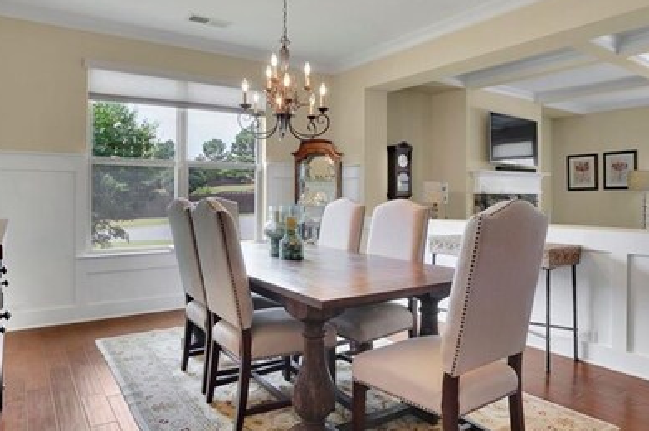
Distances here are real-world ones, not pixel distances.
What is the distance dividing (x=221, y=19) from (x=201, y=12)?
19 cm

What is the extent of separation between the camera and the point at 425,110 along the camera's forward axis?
621 cm

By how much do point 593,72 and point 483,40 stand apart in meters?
2.50

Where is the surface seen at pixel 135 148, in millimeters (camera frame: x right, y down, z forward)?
(-1783, -642, 4572)

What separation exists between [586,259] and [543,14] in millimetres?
1758

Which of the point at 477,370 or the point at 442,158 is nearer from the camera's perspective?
the point at 477,370

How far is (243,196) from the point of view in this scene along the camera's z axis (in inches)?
205

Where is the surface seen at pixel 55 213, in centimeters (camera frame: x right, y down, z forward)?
(-230, -3, 418)

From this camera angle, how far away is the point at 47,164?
413 centimetres

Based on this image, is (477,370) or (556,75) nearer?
(477,370)

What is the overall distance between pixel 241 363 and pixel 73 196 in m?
2.80

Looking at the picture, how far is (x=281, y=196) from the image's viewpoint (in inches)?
208

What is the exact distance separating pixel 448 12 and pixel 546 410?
9.77 feet

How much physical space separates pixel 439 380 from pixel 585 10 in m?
2.71

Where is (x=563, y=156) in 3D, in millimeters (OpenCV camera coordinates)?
(4079, -1015, 8111)

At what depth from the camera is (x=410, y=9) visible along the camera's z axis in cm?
380

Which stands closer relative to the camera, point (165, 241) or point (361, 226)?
point (361, 226)

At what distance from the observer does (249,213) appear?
5.26 m

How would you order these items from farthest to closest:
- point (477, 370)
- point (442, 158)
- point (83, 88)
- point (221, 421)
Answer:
point (442, 158)
point (83, 88)
point (221, 421)
point (477, 370)

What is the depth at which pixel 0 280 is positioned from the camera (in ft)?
7.94

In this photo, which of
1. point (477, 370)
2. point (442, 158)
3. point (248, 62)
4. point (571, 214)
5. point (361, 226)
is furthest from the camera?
point (571, 214)

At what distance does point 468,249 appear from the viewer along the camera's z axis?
5.33ft

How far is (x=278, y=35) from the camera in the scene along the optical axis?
4503mm
